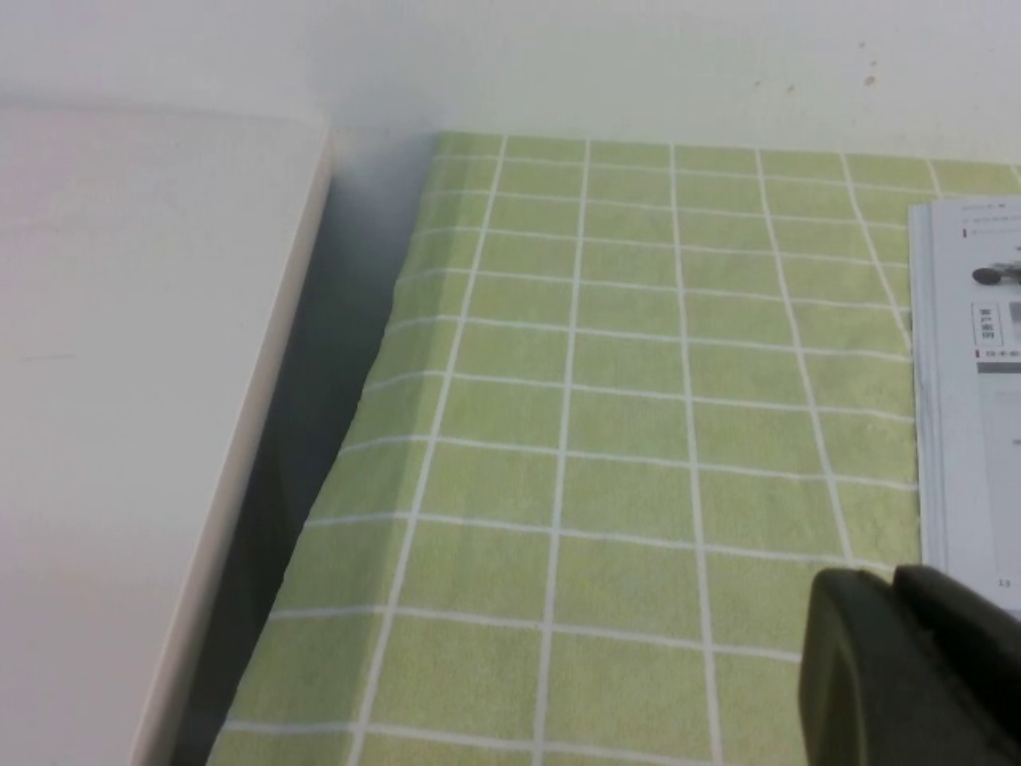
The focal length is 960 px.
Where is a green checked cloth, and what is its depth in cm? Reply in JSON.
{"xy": [635, 410], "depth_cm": 39.1}
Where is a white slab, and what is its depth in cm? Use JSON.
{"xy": [157, 232], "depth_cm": 49.6}
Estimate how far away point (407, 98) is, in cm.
58.1
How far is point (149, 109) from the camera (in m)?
0.600
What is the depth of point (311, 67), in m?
0.574
